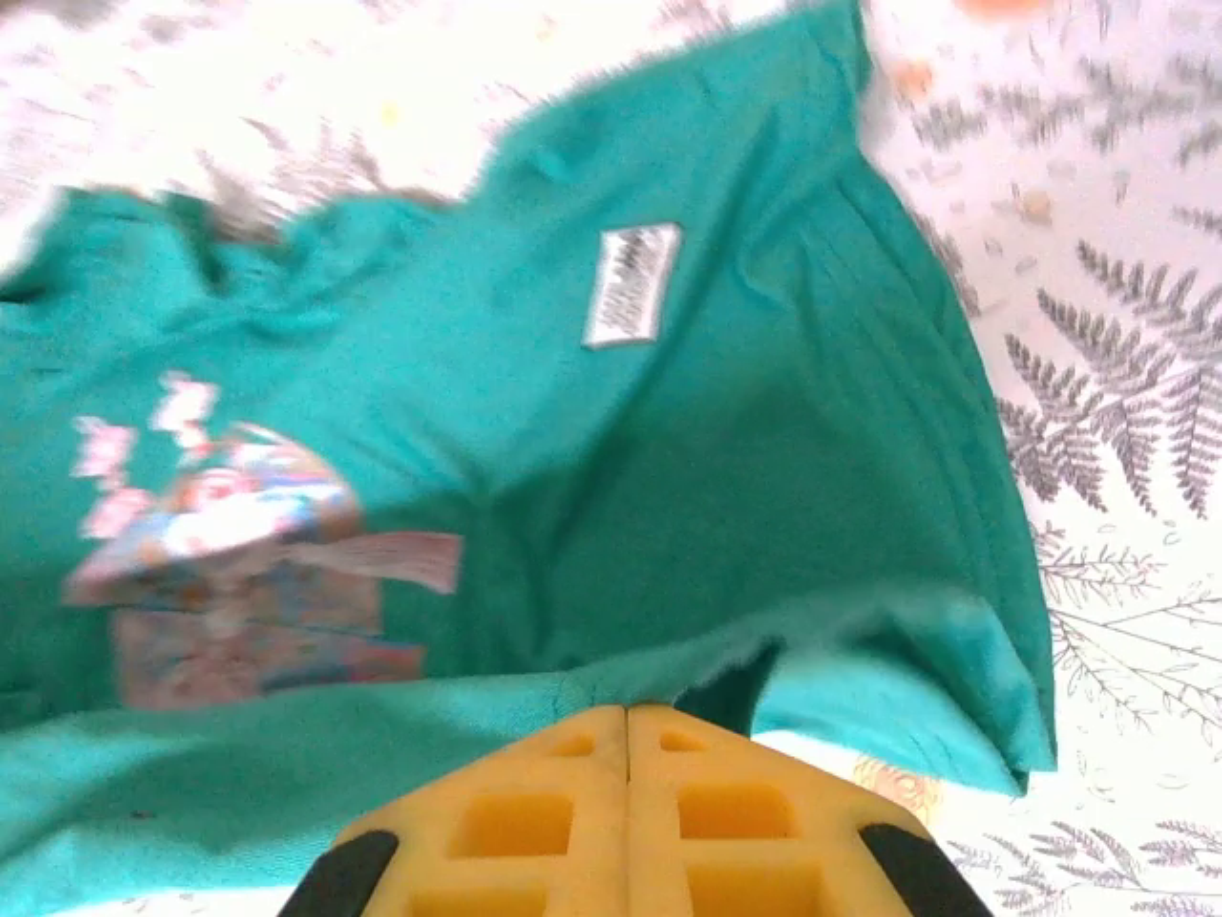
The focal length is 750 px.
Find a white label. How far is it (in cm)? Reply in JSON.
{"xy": [638, 256], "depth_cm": 27.5}
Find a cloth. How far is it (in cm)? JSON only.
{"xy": [363, 415], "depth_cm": 29.7}
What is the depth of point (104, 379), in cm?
34.5
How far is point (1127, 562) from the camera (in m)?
0.219
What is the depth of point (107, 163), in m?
0.381
